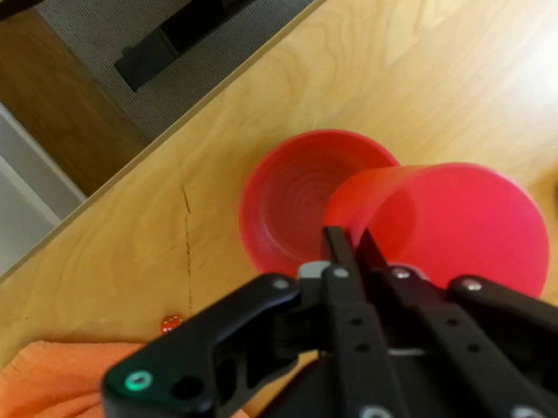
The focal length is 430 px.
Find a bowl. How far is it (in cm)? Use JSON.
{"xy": [282, 200], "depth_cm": 32.6}
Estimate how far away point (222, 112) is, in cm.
32.0
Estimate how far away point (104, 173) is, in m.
1.109
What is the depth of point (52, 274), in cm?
34.0
